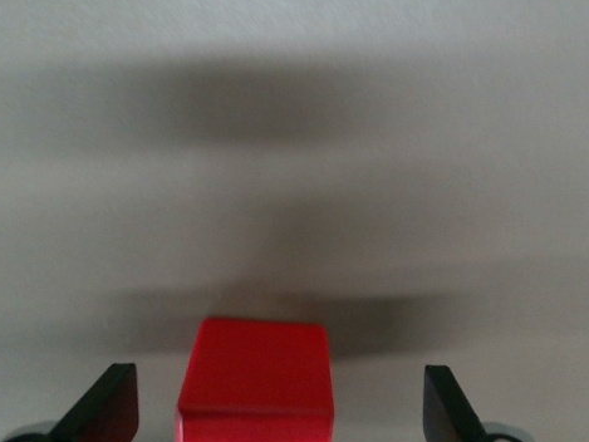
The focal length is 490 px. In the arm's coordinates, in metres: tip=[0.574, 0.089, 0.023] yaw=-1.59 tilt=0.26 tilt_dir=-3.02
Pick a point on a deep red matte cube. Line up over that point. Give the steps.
Deep red matte cube: at (256, 407)
Going straight down, the gripper lands at: (282, 376)
Offset right in the image ≈ -0.008 m
Offset up in the image ≈ -0.001 m
Image right, in the arm's axes = (cos(yaw), sin(yaw)) = (cos(-1.59), sin(-1.59)) = (-0.019, -1.000)
Image up, in the arm's axes = (-sin(yaw), cos(yaw)) = (1.000, -0.019)
Move = offset right × image right + offset up × image up = -0.008 × (-0.019, -1.000) + (-0.001) × (1.000, -0.019) = (-0.001, 0.008) m
Goal = tip + move = (0.574, 0.089) + (-0.001, 0.008) = (0.573, 0.097) m
Distance to move = √((-0.001)² + 0.008²) = 0.008 m
Lined up before the move (within 0.02 m)? 0.008 < 0.02, so yes
